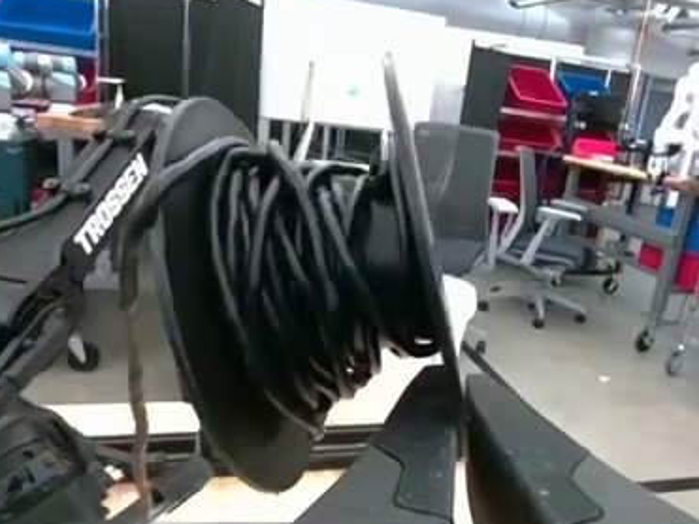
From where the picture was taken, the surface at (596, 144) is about 4.21 m away.
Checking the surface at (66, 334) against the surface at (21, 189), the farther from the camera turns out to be the surface at (21, 189).
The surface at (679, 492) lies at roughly 2.01 m from the camera.
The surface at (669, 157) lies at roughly 3.23 m from the camera.
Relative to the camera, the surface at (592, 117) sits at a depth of 4.53 m.
